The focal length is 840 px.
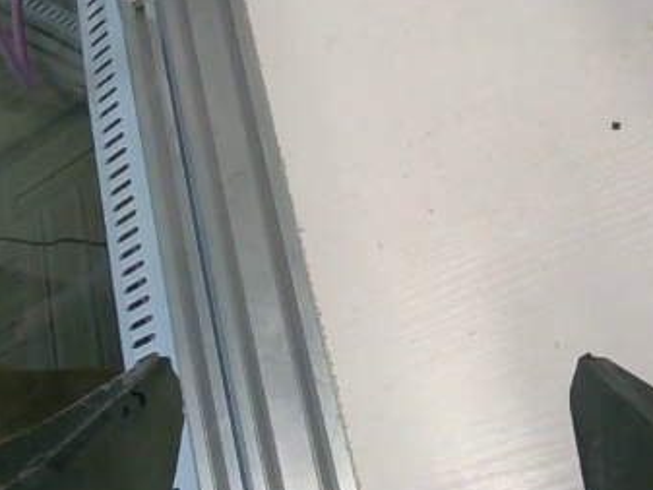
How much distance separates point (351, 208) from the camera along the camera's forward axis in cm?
40.5

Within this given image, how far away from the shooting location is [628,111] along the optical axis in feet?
1.107

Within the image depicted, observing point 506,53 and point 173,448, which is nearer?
point 173,448

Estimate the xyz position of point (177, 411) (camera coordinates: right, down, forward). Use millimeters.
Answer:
(-26, 29, 148)

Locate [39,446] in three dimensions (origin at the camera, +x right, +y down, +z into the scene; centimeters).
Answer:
(-3.5, 2.5, 10.3)

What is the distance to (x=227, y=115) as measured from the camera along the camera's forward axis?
1.550ft

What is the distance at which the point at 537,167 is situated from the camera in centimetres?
35.5

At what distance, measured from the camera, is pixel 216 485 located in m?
0.414

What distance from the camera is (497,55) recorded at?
0.380m

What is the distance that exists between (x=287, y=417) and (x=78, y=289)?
200mm

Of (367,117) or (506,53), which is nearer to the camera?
(506,53)

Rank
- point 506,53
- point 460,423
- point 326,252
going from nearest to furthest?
point 460,423 → point 506,53 → point 326,252

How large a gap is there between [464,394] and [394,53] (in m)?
0.172

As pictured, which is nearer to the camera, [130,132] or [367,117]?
[367,117]

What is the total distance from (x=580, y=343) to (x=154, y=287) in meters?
0.243

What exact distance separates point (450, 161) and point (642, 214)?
9.2 cm

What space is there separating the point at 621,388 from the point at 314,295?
290 mm

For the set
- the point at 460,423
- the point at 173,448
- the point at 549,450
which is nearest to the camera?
the point at 173,448

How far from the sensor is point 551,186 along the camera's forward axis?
0.349m

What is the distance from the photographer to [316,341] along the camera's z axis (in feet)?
1.318

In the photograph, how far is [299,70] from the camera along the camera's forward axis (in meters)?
0.447

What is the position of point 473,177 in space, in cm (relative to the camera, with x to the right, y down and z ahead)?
(6.6, -3.0, 37.2)

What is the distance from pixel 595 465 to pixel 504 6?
296 millimetres
